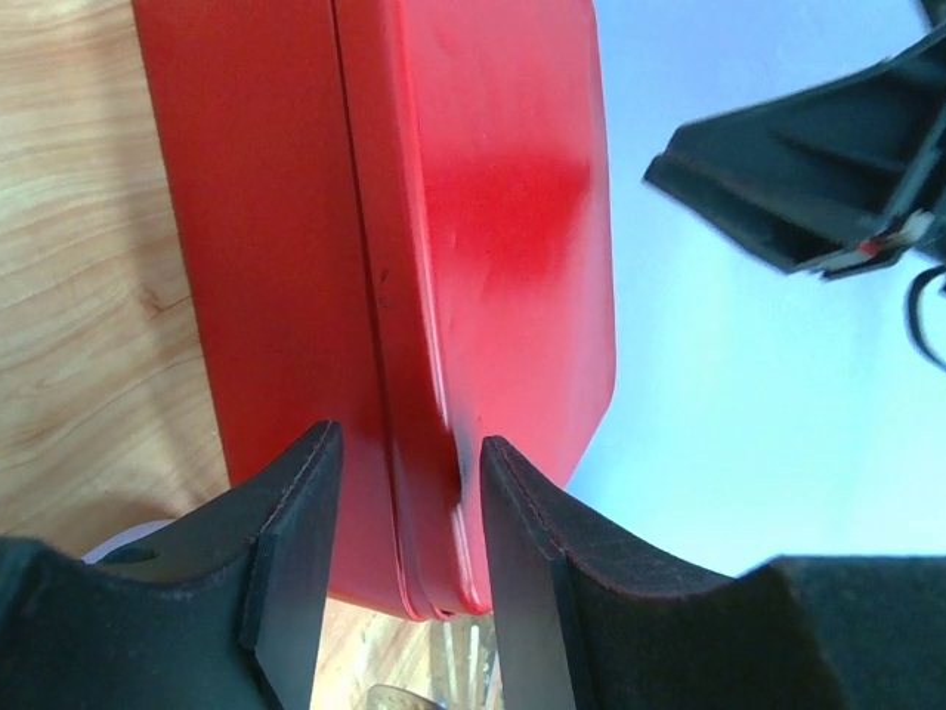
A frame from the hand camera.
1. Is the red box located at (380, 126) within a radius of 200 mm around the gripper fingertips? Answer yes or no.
Yes.
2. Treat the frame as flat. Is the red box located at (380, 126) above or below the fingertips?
Above.
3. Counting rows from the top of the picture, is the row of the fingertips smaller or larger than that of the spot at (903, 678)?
Smaller.
